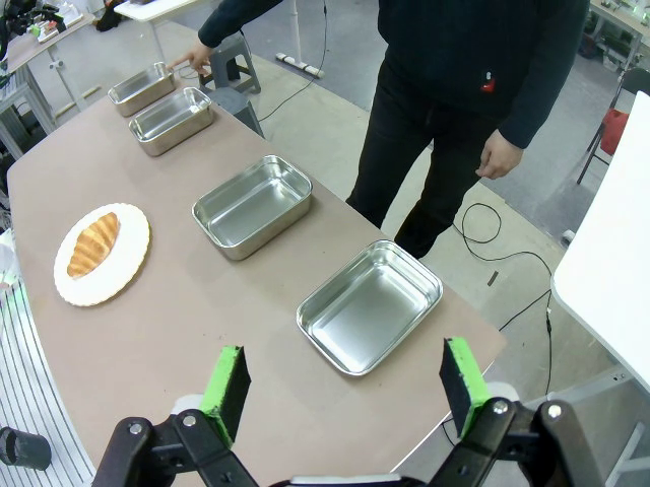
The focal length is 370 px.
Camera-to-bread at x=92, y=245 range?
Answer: 22.7 in
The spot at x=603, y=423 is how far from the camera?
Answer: 43.0 in
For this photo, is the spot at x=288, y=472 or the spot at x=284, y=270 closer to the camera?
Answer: the spot at x=288, y=472
